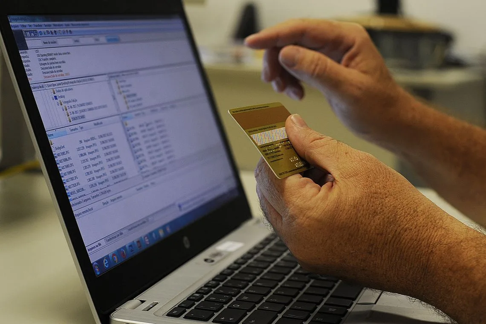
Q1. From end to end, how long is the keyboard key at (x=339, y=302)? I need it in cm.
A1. 1.7

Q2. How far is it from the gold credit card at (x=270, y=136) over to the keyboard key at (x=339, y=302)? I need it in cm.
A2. 11.8

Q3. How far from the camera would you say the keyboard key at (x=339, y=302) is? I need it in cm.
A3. 53.0

